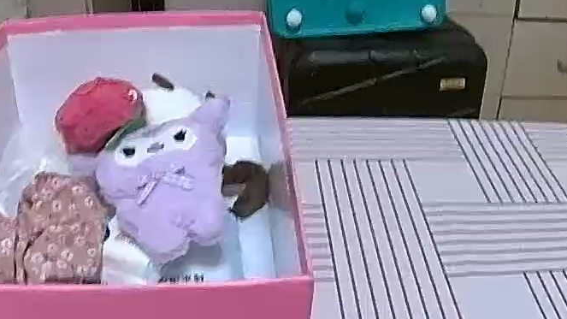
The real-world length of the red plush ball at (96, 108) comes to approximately 52 millimeters.
